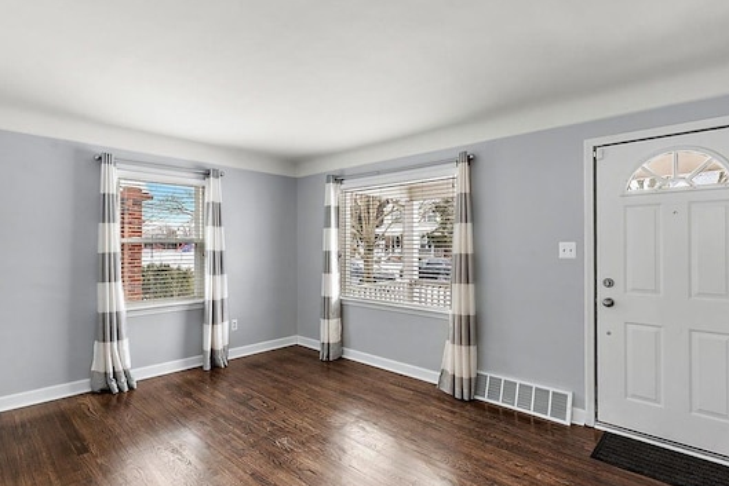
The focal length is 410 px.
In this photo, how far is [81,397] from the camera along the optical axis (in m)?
3.60

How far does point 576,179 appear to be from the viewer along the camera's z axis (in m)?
3.14

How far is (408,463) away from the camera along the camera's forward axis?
99.8 inches

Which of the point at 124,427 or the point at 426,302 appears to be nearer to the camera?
the point at 124,427

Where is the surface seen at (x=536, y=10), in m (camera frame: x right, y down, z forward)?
(0.82, -1.11, 1.94)

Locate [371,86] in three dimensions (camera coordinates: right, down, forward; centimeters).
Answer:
(5, -111, 286)

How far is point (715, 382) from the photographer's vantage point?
2.59m

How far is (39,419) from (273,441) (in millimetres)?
1921

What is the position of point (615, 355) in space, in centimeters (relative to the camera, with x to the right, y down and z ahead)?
(182, 82, 296)

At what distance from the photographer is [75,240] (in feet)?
12.1

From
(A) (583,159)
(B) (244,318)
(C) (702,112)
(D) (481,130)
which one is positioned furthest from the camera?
(B) (244,318)

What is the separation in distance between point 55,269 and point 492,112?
401 cm

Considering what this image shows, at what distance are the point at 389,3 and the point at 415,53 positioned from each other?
517 millimetres

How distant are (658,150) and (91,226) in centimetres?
467

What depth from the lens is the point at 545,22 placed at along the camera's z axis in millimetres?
2052

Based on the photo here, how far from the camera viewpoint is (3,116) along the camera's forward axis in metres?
3.28

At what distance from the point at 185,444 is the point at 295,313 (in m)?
2.78

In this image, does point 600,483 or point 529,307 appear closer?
point 600,483

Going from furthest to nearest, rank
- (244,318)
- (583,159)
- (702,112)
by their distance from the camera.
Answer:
(244,318) > (583,159) > (702,112)

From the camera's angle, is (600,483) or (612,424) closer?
(600,483)

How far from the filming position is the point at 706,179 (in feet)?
8.63

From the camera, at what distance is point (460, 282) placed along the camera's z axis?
3.63 meters

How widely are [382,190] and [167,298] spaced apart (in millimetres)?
2609
